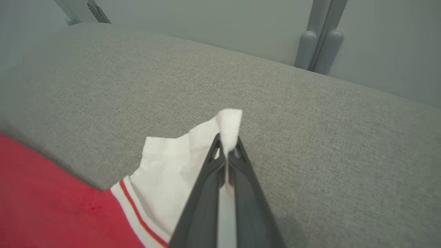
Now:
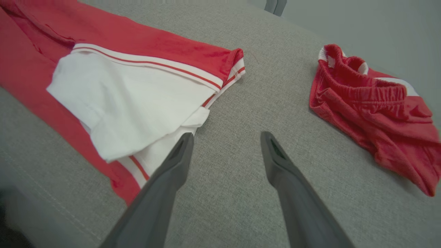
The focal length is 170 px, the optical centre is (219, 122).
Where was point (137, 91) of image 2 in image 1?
out of view
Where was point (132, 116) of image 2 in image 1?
out of view
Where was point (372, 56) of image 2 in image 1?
out of view
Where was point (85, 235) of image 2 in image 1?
out of view
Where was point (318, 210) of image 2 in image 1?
on the gripper
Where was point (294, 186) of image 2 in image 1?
on the gripper
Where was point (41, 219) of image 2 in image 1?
out of view
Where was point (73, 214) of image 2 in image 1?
out of view
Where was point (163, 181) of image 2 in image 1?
on the gripper
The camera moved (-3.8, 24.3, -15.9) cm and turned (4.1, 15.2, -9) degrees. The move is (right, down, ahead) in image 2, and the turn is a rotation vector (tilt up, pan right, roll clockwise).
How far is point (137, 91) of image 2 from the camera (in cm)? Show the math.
Same point in image 1: out of view, so can't triangulate
Depth by eye ≈ 15.9 cm
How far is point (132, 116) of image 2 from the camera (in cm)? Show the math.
Same point in image 1: out of view, so can't triangulate
Depth by eye ≈ 13.6 cm
